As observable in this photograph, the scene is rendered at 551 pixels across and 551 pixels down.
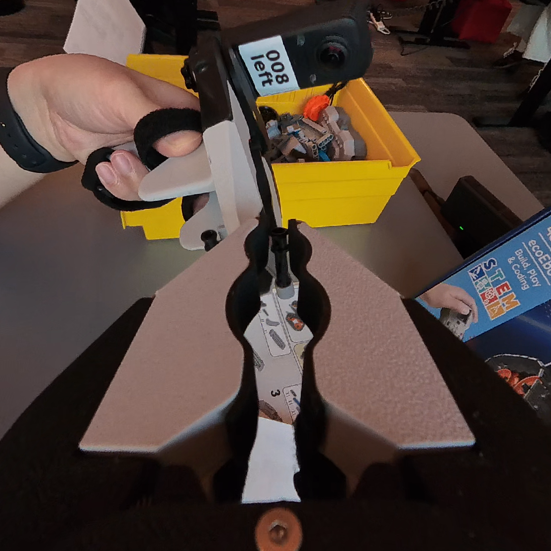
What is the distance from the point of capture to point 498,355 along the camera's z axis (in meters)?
0.290

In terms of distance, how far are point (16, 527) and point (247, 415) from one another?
36mm

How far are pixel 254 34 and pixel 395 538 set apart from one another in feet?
0.885

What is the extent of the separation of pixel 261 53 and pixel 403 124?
0.464 metres

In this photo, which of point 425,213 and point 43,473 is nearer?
point 43,473

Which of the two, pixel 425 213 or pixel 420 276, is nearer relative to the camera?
pixel 420 276

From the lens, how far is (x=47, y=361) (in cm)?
32.8

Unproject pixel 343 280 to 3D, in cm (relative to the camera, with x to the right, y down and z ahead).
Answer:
(1.7, 0.1, 10.1)

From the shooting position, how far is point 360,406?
0.071m

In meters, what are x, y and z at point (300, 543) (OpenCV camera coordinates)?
(0.003, 0.033, 0.052)

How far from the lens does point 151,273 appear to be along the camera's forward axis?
0.393 m

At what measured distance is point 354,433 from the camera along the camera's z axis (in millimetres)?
68

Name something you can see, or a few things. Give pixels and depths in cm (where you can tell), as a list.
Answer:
- thin black pin [279, 251]
- yellow bin [350, 187]: 41.1 cm

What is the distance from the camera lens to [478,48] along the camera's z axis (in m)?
2.876

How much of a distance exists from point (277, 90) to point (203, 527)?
0.891ft

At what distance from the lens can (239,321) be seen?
10.1cm

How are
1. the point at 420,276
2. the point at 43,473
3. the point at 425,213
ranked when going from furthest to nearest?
1. the point at 425,213
2. the point at 420,276
3. the point at 43,473

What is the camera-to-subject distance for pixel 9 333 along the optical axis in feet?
1.108
